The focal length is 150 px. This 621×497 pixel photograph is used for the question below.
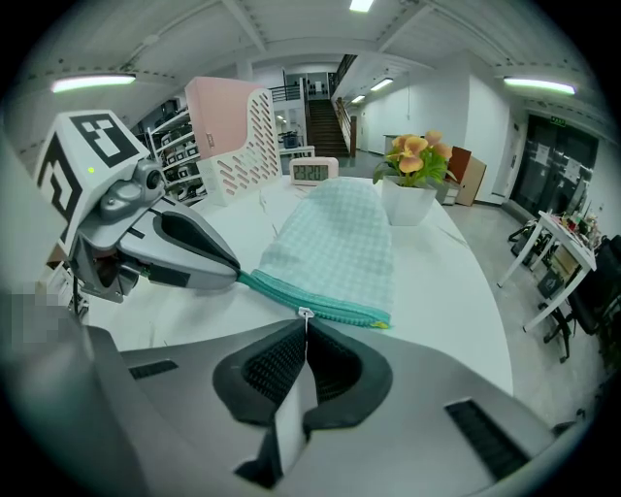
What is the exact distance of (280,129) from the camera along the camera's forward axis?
373.0cm

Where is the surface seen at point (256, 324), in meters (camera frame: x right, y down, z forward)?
(-0.046, 0.070, 0.116)

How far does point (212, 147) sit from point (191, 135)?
9.781ft

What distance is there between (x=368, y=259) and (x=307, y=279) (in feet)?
0.21

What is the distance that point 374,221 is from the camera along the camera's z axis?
15.8 cm

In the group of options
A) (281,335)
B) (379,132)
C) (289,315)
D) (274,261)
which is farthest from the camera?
(379,132)

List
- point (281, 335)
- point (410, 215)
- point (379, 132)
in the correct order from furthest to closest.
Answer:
point (379, 132)
point (410, 215)
point (281, 335)

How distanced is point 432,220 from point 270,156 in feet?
1.55

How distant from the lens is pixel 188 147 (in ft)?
6.57

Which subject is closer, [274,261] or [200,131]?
[274,261]

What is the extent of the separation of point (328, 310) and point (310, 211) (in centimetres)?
12.6

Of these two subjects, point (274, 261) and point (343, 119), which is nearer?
point (274, 261)

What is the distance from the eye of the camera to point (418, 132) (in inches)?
88.24

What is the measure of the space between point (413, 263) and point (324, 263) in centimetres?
11.3

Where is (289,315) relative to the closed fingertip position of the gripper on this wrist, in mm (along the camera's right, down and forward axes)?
(-10, 8, 14)

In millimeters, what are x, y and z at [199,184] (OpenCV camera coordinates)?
(-2342, -1309, 2573)

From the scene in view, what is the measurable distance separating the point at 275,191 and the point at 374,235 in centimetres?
32.1

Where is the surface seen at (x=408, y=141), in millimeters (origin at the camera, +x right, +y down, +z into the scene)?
(136, -145, 153)

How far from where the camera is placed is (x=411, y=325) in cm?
10.2

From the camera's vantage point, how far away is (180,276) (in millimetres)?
90

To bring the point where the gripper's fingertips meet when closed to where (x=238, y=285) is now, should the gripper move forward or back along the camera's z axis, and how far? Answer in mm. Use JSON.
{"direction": "forward", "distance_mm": 44}

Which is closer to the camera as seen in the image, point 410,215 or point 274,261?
point 274,261

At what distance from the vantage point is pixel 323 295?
11.5 centimetres

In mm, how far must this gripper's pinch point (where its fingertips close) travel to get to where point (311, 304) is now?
20

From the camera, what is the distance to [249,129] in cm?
32.3

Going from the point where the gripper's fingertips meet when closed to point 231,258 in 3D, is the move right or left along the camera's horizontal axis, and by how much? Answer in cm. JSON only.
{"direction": "left", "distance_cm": 6.9}

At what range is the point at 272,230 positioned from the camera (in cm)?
23.6
